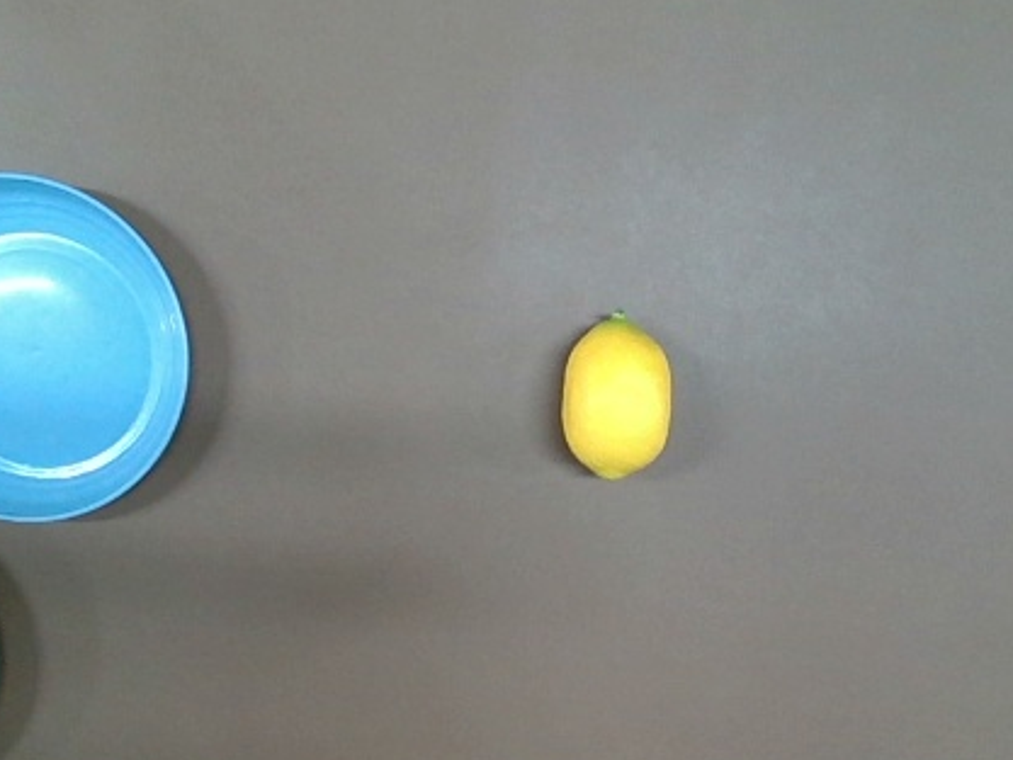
Looking at the lemon, how wide is it? A rough figure will do.
Roughly 0.06 m.
Find the depth of the blue plate near 15,324. A rough figure will do.
Roughly 0.55 m.
How long is the lemon, measured along its longest visible side? A rough figure will do.
Roughly 0.09 m.
What's the distance between the blue plate near 15,324 and the lemon near 615,372? A rough figure will do.
Roughly 0.35 m.
